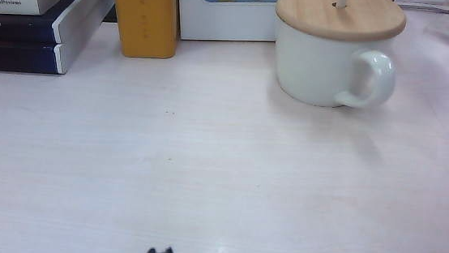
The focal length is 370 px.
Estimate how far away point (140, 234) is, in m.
0.231
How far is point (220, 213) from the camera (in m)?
0.244
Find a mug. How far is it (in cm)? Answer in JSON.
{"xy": [314, 66], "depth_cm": 30.6}
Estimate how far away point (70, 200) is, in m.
0.252
